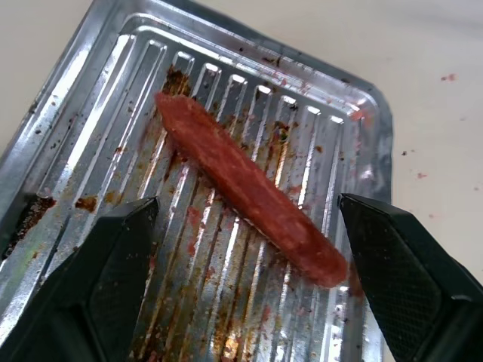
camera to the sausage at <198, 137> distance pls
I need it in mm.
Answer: 112 mm
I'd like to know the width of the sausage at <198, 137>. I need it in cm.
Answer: 1.8 cm
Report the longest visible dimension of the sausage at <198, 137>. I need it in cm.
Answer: 10.2 cm
